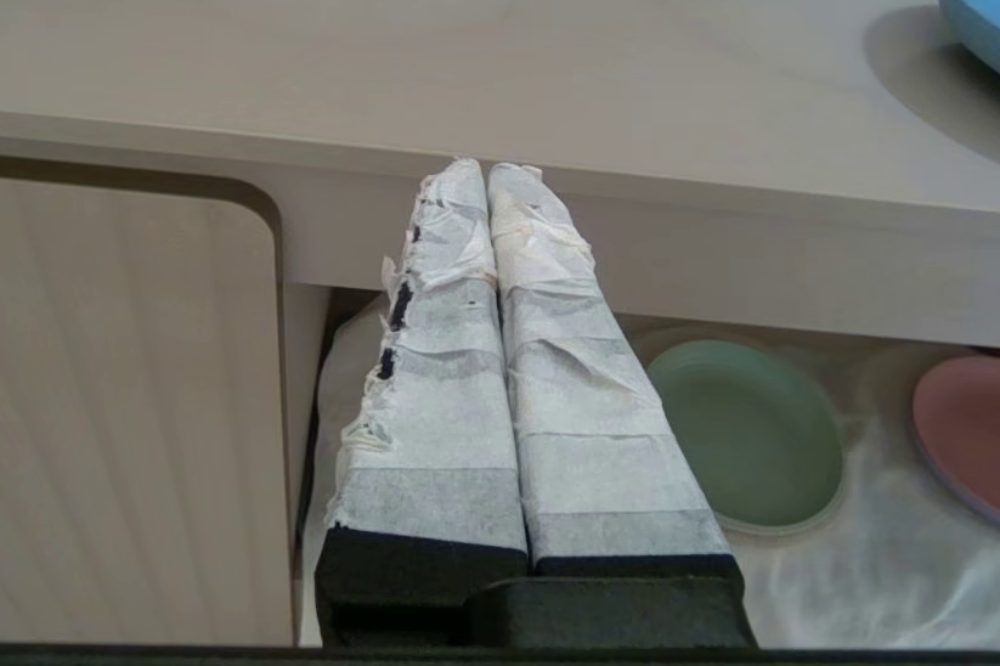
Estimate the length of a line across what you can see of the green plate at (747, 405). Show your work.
True size ~ 18.9 cm
Opposite edges: (717, 339), (800, 523)
Size in pixels = sqrt((800 - 717)**2 + (523 - 339)**2) = 202 px
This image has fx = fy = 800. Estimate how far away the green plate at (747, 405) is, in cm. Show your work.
Depth = focal length * true size / size in pixels = 800 * 18.9 / 202 = 74.9 cm
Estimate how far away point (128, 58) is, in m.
0.378
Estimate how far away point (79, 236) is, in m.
0.386
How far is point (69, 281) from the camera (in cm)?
40.8
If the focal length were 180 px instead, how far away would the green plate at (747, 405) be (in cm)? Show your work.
Depth = focal length * true size / size in pixels = 180 * 18.9 / 202 = 16.8 cm
